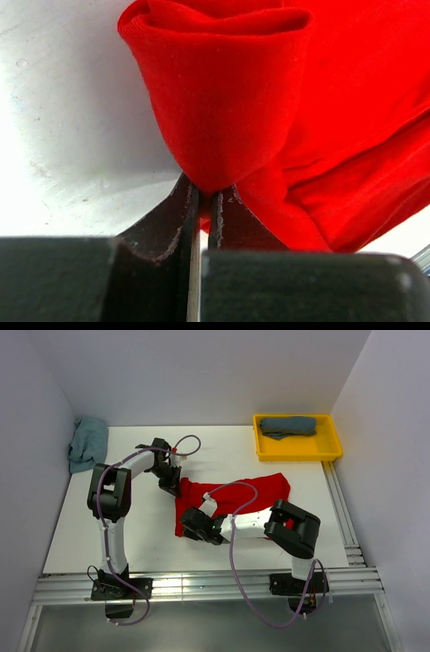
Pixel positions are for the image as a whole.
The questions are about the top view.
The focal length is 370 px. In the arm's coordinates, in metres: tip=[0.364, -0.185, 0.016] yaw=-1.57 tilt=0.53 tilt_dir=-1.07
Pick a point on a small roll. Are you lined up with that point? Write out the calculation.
Small roll: at (218, 55)
Going straight down, the gripper lands at: (205, 166)
Offset right in the image: about -0.005 m (measured parallel to the ground, though from here the point appears right of the landing spot)
Offset up in the image: about 0.061 m
Image right, in the arm's axes = (cos(yaw), sin(yaw)) = (cos(-1.57), sin(-1.57)) = (0.001, -1.000)
Image up, in the arm's axes = (-sin(yaw), cos(yaw)) = (1.000, 0.001)
Move = offset right * image right + offset up * image up = -0.005 * (0.001, -1.000) + 0.061 * (1.000, 0.001) = (0.061, 0.005) m
New position = tip + move = (0.364, -0.185) + (0.061, 0.005) = (0.425, -0.180) m
Distance to move = sqrt(0.061^2 + 0.005^2) = 0.061 m
Lined up (within 0.02 m)? 0.061 >= 0.02, so no
